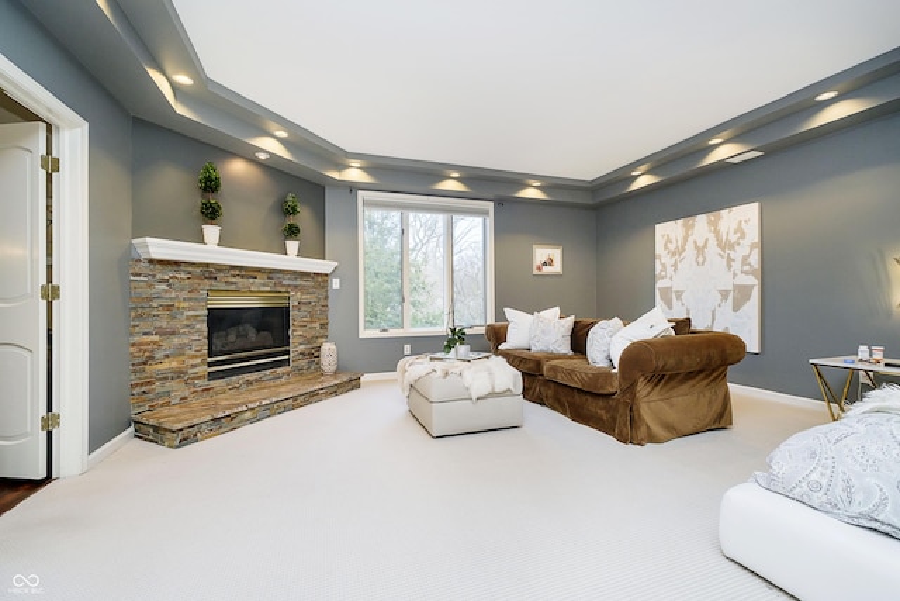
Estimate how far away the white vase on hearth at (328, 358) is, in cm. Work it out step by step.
Endpoints: (328, 341), (328, 374)
Actual size ≈ 38.7 cm
Size in pixels = 374 - 341 = 33 px
Focal length ≈ 390 px
Depth = focal length × actual size / size in pixels = 390 × 38.7 / 33 = 457.4 cm
